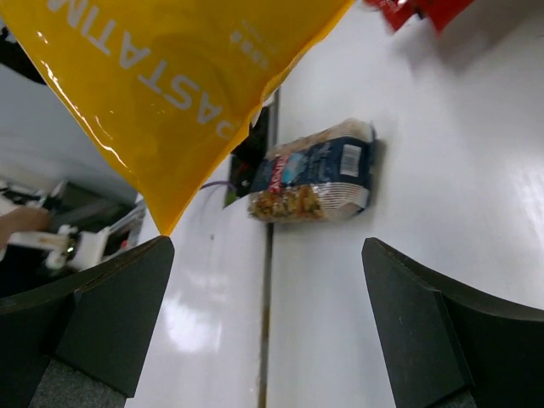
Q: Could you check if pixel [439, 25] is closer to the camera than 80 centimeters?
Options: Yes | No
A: Yes
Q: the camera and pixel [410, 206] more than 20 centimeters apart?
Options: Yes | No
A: Yes
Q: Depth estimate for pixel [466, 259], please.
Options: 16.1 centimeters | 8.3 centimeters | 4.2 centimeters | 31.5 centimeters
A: 31.5 centimeters
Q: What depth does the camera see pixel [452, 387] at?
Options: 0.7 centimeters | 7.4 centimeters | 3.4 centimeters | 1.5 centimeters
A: 7.4 centimeters
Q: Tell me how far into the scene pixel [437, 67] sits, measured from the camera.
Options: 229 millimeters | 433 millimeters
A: 433 millimeters
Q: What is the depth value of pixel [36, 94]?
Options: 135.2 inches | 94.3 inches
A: 94.3 inches
